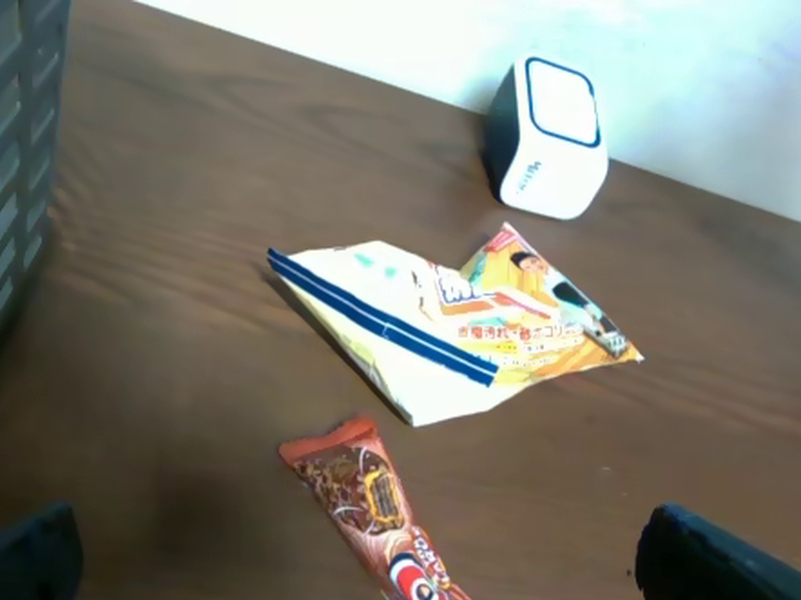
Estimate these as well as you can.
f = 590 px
you're the gripper. is the candy bar seen at (388, 533) less than 80 mm from your fingertips? Format: JSON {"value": false}
